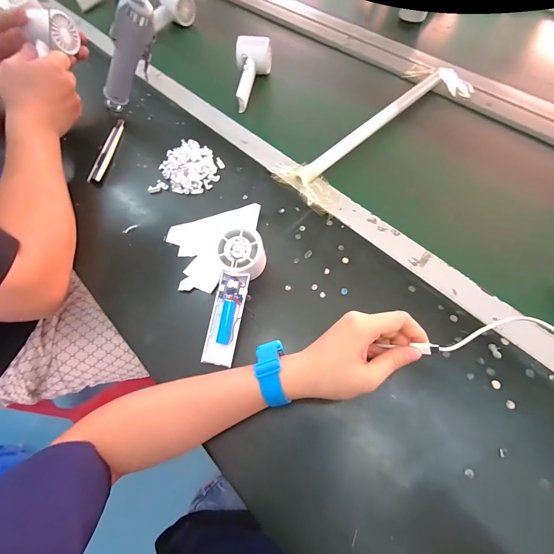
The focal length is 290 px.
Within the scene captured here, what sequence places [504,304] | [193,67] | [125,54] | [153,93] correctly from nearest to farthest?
[504,304], [125,54], [153,93], [193,67]

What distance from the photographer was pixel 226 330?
325 millimetres

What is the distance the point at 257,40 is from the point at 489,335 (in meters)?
0.605

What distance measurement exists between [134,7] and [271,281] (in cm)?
38.4

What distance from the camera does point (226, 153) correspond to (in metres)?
0.466

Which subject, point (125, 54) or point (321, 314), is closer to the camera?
point (321, 314)

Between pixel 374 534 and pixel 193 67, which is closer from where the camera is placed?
pixel 374 534

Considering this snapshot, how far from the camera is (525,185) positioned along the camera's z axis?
51.5 centimetres

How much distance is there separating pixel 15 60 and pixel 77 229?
0.259 metres

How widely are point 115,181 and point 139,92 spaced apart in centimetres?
21.6

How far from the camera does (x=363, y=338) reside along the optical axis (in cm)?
24.6

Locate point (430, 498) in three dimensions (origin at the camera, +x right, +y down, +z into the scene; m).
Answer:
(0.143, 0.206, 0.270)

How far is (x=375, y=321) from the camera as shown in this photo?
24.9cm

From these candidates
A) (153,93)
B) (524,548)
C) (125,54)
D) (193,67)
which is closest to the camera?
(524,548)

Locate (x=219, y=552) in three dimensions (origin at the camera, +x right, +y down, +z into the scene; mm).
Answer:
(-76, 364, 383)

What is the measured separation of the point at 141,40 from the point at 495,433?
63.4 cm

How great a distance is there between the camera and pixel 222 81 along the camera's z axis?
80.6 centimetres

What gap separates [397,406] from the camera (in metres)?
0.296

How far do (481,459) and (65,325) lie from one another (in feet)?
2.128

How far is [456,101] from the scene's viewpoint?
0.504 meters

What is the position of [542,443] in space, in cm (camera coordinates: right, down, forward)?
(25.2, 15.8, 27.6)

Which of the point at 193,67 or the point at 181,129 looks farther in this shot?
the point at 193,67

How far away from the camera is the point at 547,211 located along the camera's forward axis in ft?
1.666
